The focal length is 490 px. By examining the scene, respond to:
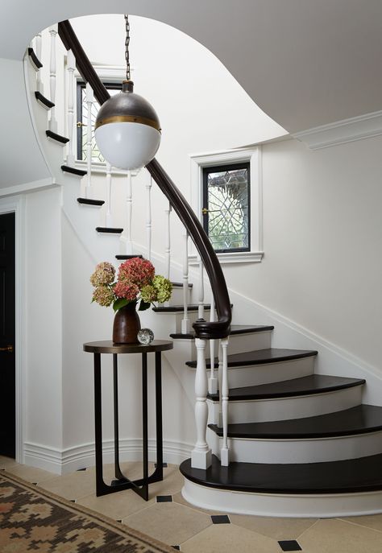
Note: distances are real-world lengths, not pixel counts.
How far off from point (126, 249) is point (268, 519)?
6.69ft

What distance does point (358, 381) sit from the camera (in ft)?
11.3

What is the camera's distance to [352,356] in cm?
364

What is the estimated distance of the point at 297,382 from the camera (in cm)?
339

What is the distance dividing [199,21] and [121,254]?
5.52 ft

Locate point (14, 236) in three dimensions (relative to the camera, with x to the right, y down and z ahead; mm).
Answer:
(-1311, -300, 3652)

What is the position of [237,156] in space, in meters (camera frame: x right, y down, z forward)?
(0.40, -1.05, 4.28)

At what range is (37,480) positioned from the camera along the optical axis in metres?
3.17

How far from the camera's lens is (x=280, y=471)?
106 inches

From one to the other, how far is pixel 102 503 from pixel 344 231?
2491 mm

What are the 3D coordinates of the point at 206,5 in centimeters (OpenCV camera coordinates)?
(7, -123, 223)

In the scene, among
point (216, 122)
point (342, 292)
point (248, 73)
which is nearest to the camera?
point (248, 73)

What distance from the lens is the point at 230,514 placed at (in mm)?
2576

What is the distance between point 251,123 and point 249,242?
101 centimetres

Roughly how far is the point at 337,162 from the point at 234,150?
942mm

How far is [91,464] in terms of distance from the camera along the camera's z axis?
3.41 meters

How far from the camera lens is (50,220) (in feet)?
11.1

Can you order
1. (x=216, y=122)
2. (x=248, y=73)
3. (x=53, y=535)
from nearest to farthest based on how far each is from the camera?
(x=53, y=535), (x=248, y=73), (x=216, y=122)

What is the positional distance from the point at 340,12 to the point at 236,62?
25.7 inches

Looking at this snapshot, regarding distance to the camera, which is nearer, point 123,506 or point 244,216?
point 123,506

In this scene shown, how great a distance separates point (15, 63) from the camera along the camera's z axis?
2.64 meters

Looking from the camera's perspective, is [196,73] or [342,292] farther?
[196,73]

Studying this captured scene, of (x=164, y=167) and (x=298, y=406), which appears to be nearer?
(x=298, y=406)
